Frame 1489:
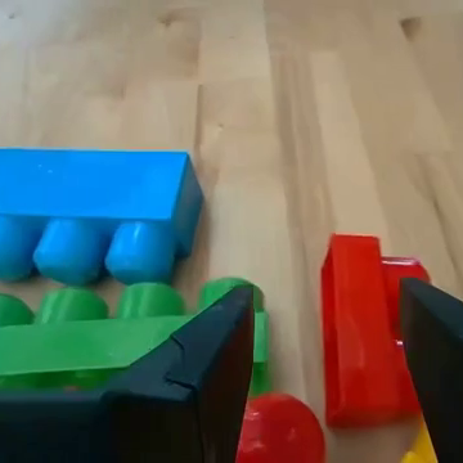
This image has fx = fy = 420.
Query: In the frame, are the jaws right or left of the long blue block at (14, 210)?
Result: right
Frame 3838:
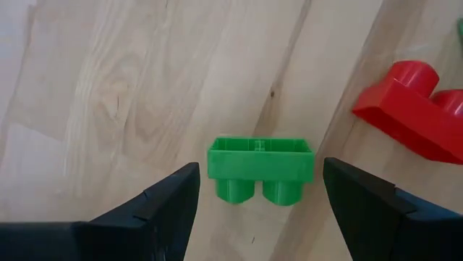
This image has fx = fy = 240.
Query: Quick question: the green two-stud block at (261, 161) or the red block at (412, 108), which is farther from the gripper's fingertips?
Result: red block
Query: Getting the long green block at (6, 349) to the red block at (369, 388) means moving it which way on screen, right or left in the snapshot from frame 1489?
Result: right
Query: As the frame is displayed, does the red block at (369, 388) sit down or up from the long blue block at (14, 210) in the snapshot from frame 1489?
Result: down
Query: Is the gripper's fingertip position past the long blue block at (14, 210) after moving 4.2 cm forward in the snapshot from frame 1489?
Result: nope
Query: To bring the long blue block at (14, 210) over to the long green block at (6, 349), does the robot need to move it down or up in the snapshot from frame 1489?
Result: down
